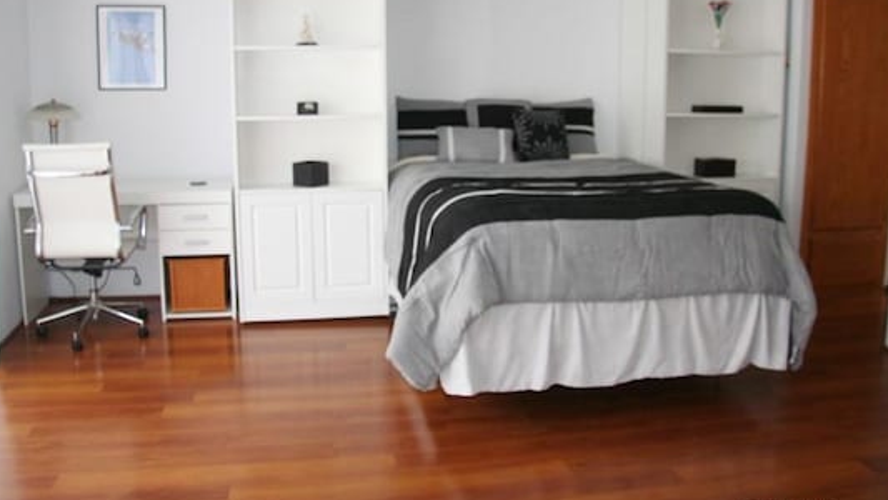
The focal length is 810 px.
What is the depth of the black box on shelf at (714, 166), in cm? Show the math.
Edges: (692, 167), (736, 167)
Actual size ≈ 27.8 cm
Size in the image = 736 - 692 = 44 px
Distance from the camera = focal length · actual size / size in the image = 810 · 27.8 / 44 = 511.8 cm
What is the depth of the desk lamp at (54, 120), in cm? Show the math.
Edges: (34, 105), (59, 142)
Actual size ≈ 24.1 cm
Size in the image = √((59 - 34)² + (142 - 105)²) = 45 px
Distance from the camera = focal length · actual size / size in the image = 810 · 24.1 / 45 = 433.8 cm
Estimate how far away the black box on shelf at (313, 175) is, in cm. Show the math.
Edges: (292, 173), (329, 173)
Actual size ≈ 20.9 cm
Size in the image = 329 - 292 = 37 px
Distance from the camera = focal length · actual size / size in the image = 810 · 20.9 / 37 = 457.5 cm
